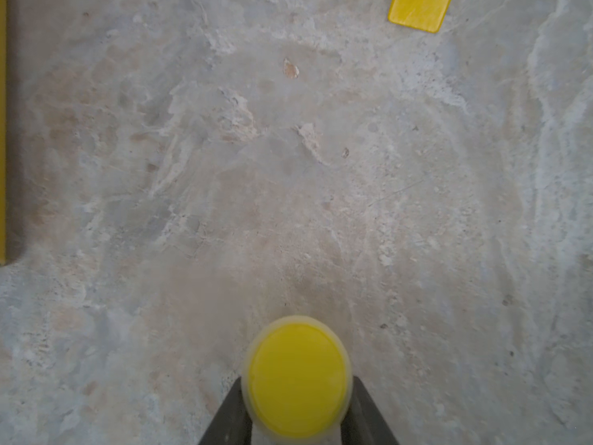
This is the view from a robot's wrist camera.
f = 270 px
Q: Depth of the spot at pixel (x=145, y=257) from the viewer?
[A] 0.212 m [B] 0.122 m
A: [B]
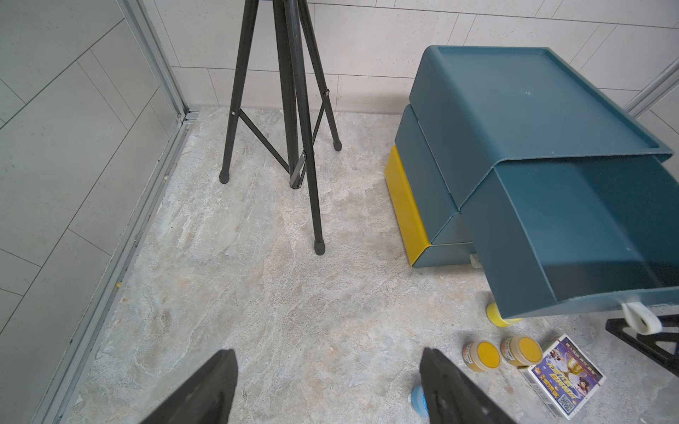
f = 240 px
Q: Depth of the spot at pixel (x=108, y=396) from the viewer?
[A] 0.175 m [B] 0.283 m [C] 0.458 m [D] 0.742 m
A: [B]
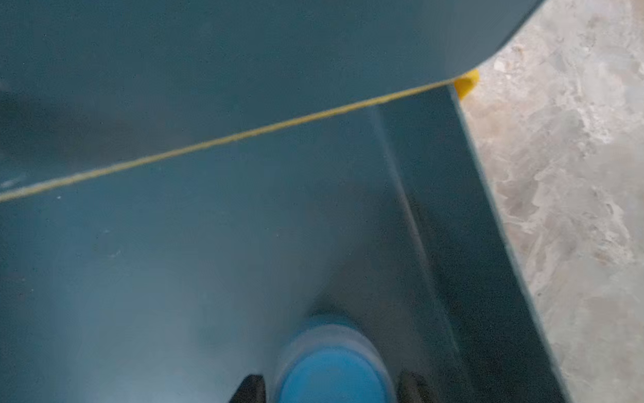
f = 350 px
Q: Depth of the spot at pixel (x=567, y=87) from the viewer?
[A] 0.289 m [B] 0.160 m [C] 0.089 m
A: [B]
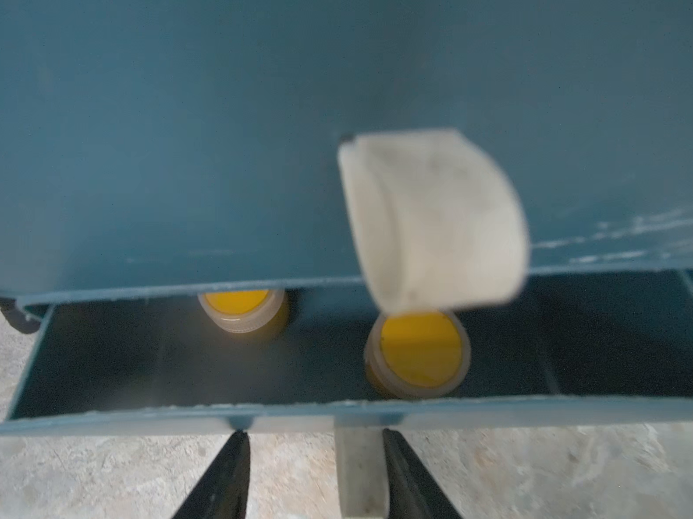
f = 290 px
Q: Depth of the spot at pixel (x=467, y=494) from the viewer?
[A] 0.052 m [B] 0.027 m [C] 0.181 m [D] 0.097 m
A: [C]
